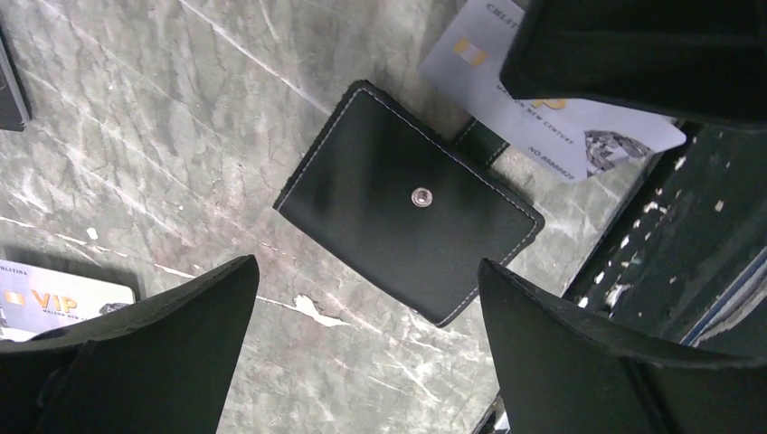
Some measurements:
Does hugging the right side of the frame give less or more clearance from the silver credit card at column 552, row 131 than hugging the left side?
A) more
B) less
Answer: B
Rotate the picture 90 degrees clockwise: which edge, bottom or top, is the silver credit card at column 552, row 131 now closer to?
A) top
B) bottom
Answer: B
